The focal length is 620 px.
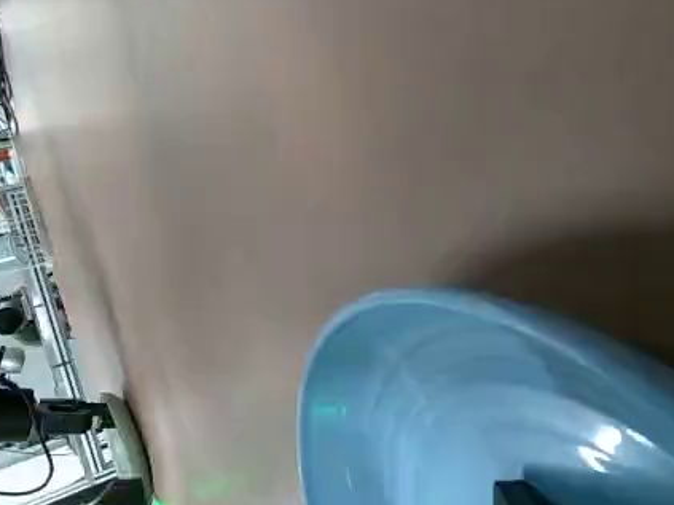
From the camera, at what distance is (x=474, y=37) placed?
0.398 feet

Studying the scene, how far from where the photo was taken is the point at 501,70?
0.117 metres

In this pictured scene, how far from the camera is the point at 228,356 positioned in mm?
348

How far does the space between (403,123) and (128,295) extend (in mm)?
537

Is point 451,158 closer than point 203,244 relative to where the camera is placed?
Yes

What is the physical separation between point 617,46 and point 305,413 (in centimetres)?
13.7

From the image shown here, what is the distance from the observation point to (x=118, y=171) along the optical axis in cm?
49.3

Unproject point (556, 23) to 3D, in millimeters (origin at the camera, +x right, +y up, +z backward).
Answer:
(37, 39, -103)

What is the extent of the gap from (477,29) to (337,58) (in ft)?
0.183

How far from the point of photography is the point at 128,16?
13.80 inches

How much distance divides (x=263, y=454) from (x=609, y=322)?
265mm

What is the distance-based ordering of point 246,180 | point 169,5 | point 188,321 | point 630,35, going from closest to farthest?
1. point 630,35
2. point 246,180
3. point 169,5
4. point 188,321

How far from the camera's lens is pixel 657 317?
0.329 feet

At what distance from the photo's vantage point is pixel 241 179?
0.257 metres

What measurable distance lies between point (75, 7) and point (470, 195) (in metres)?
0.444

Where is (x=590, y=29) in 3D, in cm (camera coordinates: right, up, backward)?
(4.1, 3.6, -9.8)

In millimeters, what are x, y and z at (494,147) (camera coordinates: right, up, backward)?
(32, 21, -124)

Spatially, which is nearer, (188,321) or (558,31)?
(558,31)

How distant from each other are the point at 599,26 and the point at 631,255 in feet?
0.124

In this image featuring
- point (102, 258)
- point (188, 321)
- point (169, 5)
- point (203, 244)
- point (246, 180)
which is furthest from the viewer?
point (102, 258)

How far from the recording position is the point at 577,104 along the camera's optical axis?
0.104 m

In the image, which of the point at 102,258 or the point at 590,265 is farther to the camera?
the point at 102,258

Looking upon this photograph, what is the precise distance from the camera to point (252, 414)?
336 mm
